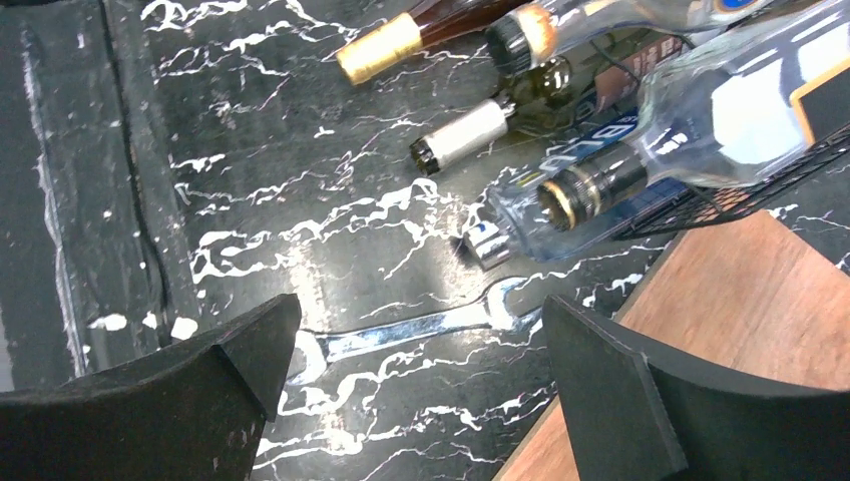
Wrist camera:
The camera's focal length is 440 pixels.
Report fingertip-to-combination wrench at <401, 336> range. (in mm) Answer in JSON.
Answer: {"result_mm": 223}
